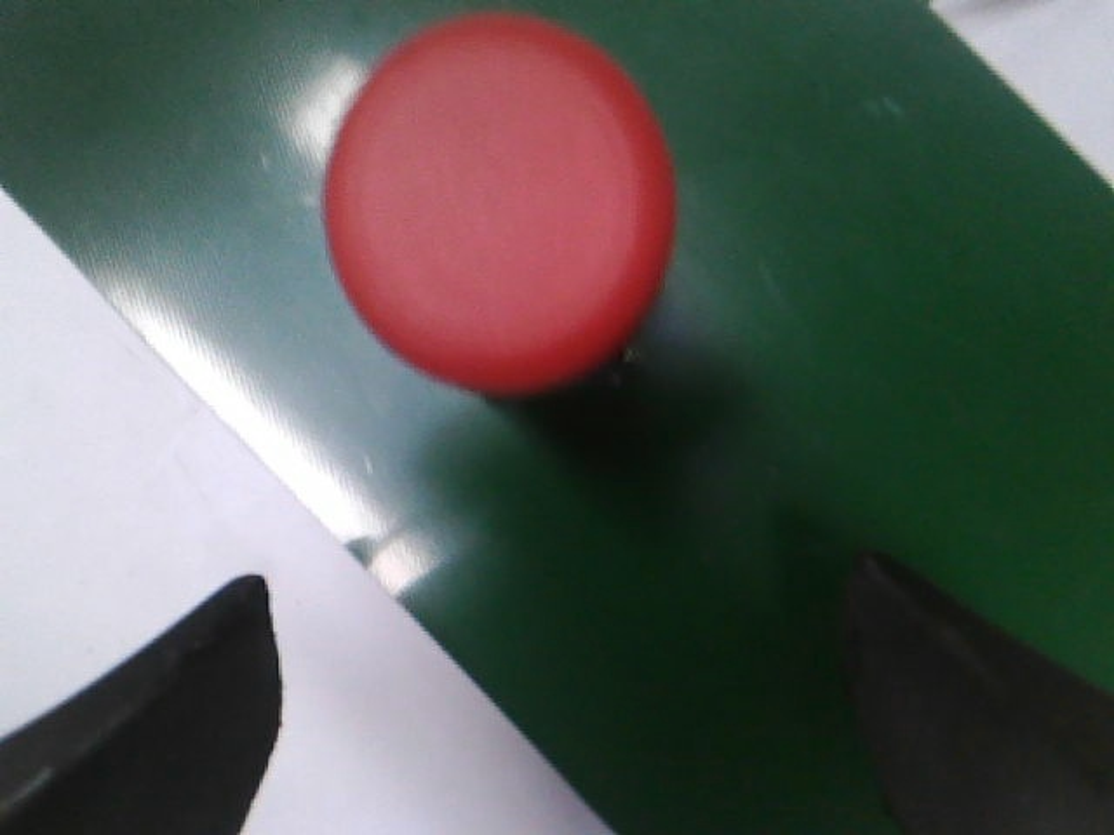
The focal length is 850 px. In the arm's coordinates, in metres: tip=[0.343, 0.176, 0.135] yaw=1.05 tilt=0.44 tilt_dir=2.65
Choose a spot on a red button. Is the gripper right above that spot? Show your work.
Red button: pixel (500, 181)
Going straight down, the gripper lands at: (570, 584)
Gap right in the image ≈ -0.004 m
Gap up in the image ≈ 0.047 m
Image right, in the arm's axes = (cos(yaw), sin(yaw)) = (cos(1.05), sin(1.05)) = (0.498, 0.867)
Image up, in the arm's axes = (-sin(yaw), cos(yaw)) = (-0.867, 0.498)
Move = gap right × image right + gap up × image up = -0.004 × (0.498, 0.867) + 0.047 × (-0.867, 0.498) = (-0.043, 0.020) m
Target = tip + move = (0.343, 0.176) + (-0.043, 0.020) = (0.300, 0.196) m
Distance to move = √((-0.043)² + 0.020²) = 0.047 m
Lined up (within 0.02 m)? 0.047 ≥ 0.02, so no
